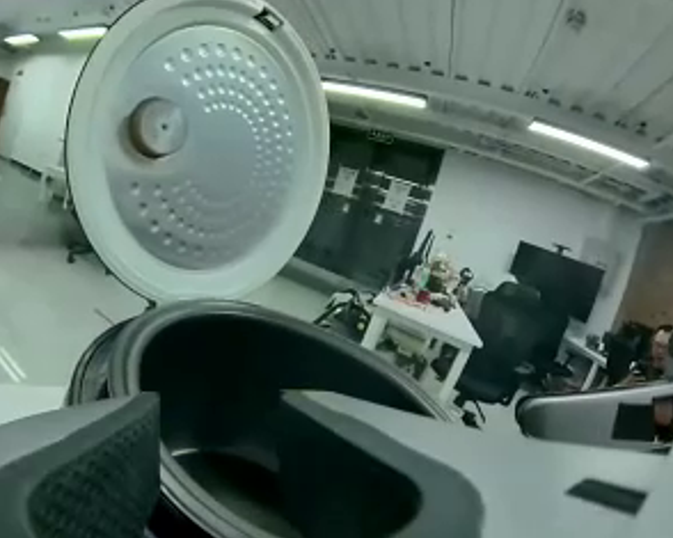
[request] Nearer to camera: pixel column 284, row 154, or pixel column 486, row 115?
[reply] Pretty sure it's pixel column 284, row 154.
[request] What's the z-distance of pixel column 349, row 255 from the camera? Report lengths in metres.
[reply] The camera is 5.11 m from pixel column 349, row 255.
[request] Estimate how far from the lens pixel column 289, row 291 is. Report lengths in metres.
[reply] Maybe 4.51 m.
